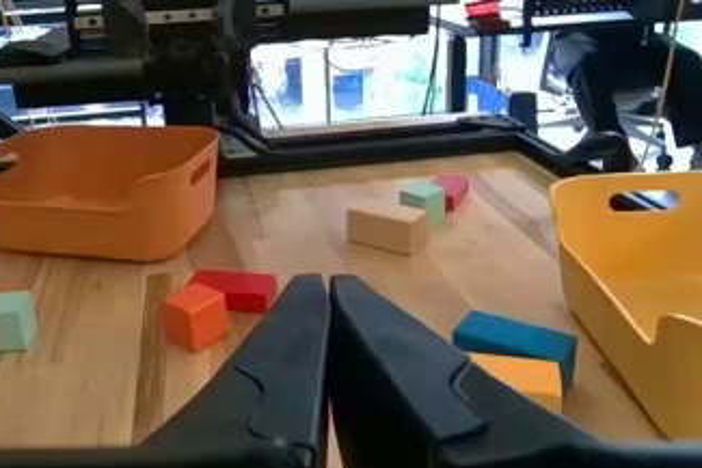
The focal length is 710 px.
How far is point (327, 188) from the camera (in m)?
0.715
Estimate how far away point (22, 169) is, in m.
0.678
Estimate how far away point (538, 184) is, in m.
0.695
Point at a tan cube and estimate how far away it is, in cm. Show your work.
Position in the image: (389, 225)
Endpoints: (349, 218), (427, 235)
Size in pixels = √((427 - 349)² + (235 - 218)²) = 80 px
Actual size ≈ 6.4 cm
Depth = focal length · actual size / size in pixels = 710 · 6.4 / 80 = 56.8 cm
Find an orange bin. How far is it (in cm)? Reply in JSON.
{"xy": [96, 177], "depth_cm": 70.5}
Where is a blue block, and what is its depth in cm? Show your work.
Position in the image: (491, 333)
Endpoints: (463, 320), (573, 364)
Size in pixels = √((573 - 463)² + (364 - 320)²) = 118 px
Actual size ≈ 6.2 cm
Depth = focal length · actual size / size in pixels = 710 · 6.2 / 118 = 37.3 cm
